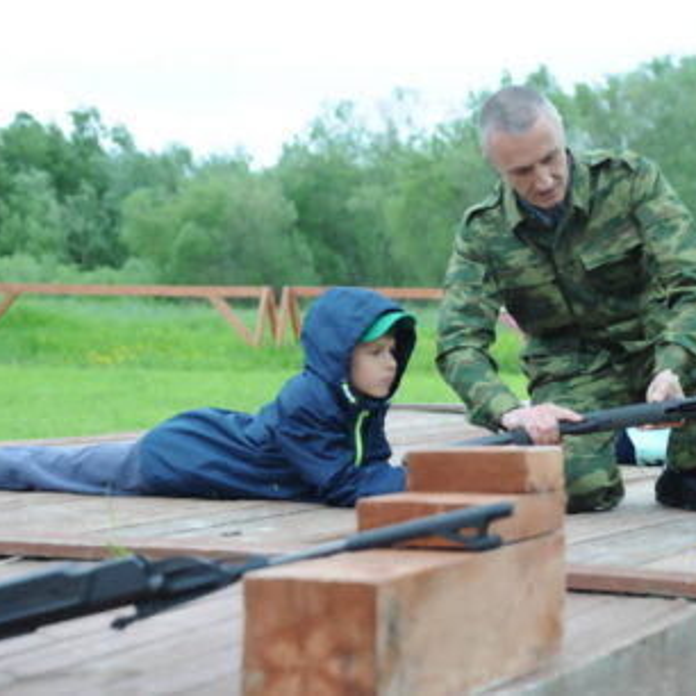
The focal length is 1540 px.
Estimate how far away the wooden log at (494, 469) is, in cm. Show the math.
Edge pixels: (406, 471), (563, 469)
Actual size ≈ 24.1 cm
Size in the image = √((563 - 406)² + (471 - 469)²) = 157 px
Depth = focal length · actual size / size in the image = 1540 · 24.1 / 157 = 236.4 cm
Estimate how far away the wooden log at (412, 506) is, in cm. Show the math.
Edge pixels: (355, 518), (564, 520)
Actual size ≈ 30.7 cm
Size in the image = √((564 - 355)² + (520 - 518)²) = 209 px
Depth = focal length · actual size / size in the image = 1540 · 30.7 / 209 = 226.2 cm
